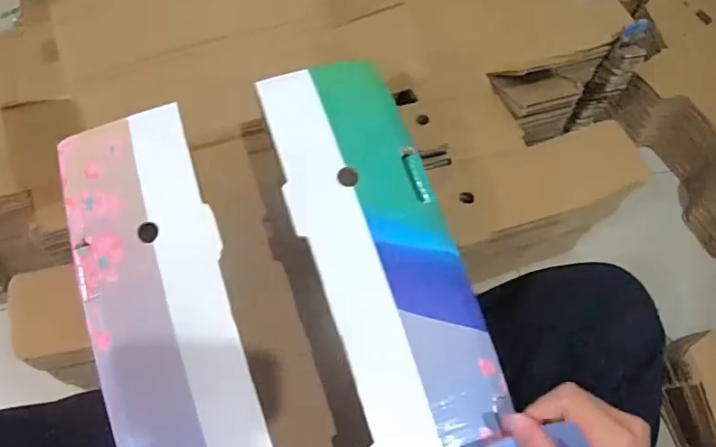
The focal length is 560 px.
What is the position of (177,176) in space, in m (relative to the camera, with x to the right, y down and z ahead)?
(-0.118, -0.033, 0.353)

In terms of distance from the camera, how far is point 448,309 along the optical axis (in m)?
0.34

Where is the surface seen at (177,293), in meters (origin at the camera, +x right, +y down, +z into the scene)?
(-0.111, 0.042, 0.326)

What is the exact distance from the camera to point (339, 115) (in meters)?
0.38

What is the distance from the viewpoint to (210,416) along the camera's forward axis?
0.30 meters

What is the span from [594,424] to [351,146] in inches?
9.22

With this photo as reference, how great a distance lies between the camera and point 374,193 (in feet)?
1.20

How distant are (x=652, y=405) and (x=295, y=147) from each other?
0.34m

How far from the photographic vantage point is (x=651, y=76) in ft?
2.61

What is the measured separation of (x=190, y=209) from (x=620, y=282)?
343mm

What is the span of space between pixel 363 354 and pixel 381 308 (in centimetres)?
3.1

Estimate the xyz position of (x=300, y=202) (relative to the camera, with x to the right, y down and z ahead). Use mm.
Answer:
(-37, -14, 356)

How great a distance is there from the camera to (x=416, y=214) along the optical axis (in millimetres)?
366

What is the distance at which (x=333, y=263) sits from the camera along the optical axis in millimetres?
345

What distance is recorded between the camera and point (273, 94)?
0.38m

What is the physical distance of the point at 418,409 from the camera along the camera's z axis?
0.32 m
